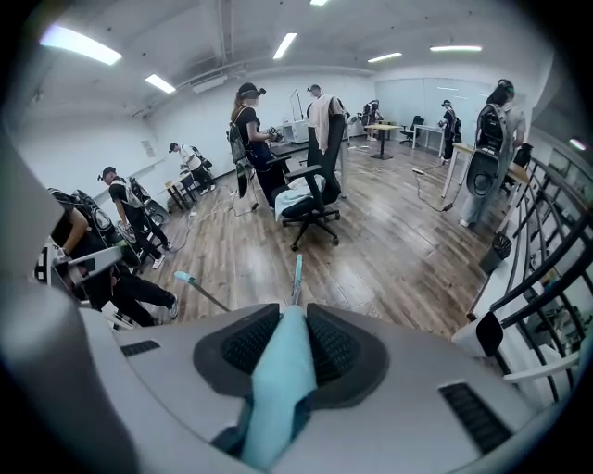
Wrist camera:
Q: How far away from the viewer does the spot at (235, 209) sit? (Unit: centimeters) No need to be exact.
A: 230 centimeters
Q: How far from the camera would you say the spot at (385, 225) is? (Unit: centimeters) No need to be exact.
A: 132 centimeters
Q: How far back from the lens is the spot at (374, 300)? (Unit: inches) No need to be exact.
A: 34 inches
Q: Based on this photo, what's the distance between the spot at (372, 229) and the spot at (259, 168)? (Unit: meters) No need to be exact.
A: 1.35 meters
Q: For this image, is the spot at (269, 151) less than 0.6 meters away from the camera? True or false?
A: False
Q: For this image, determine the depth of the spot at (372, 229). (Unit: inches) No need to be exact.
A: 52 inches
